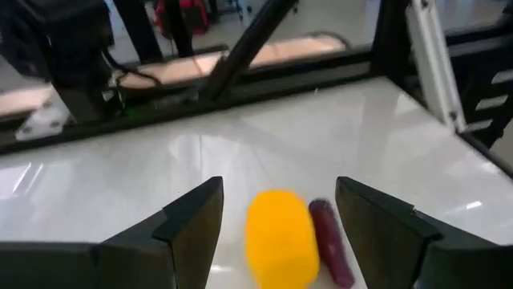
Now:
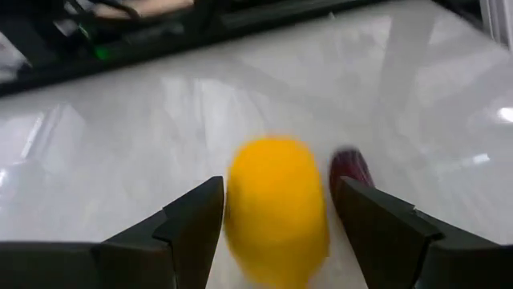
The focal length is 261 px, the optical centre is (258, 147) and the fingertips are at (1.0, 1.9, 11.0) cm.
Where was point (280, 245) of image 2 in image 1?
[278, 264]
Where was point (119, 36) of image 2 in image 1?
[146, 101]
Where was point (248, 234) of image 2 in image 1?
[250, 259]
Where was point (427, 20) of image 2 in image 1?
[391, 97]
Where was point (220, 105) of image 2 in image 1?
[226, 158]
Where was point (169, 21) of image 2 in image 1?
[189, 91]
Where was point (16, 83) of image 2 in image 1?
[61, 135]
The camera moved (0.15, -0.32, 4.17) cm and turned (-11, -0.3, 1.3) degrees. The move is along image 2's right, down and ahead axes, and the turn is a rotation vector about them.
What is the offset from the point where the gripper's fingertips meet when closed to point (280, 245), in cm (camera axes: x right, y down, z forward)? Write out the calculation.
Same point in image 1: (278, 264)
Lens distortion: small
Corrected for the turn = (278, 264) rotated by (11, 0.3, -1.3) degrees = (280, 208)
Shift in y = 208 - 245 = -37 px
Pixels from centre = 208 - 147 = 61 px
Depth = (focal length × move down - pixels from centre × move ahead) / shift = (261 × (-0.32) - 61 × 4.17) / (-37) = (-83.52 - 254.37) / (-37) = -337.89 / (-37) = 9.1 cm
Right of the camera = (x - centre x) × depth / focal length = (280 - 258) × 9.1 / 261 = 0.8 cm
Down from the camera = (y - centre y) × depth / focal length = (245 - 147) × 9.1 / 261 = 3.4 cm
Offset = (right, down, depth) - fingertips = (0.8, 3.4, 9.1) - (1.0, 1.9, 11.0) = (-0.2, 1.5, -1.9) cm
Is that point where the fingertips would close? yes
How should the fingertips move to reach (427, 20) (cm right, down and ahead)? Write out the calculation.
Same point in image 1: (391, 97)
Lens distortion: small
Corrected for the turn = (391, 97) rotated by (11, 0.3, -1.3) degrees = (399, 39)
Shift in x = 399 - 427 = -28 px
Pixels from centre = 399 - 258 = 141 px
Depth = (focal length × move right - pixels from centre × move ahead) / shift = (261 × 0.15 - 141 × 4.17) / (-28) = (39.15 - 587.97) / (-28) = -548.82 / (-28) = 19.6 cm
Right of the camera ≈ 12.9 cm
Down from the camera ≈ -9.7 cm
Offset = (right, down, depth) - fingertips = (12.9, -9.7, 19.6) - (1.0, 1.9, 11.0) = (11.9, -11.6, 8.6) cm
Is that point where the fingertips would close? no
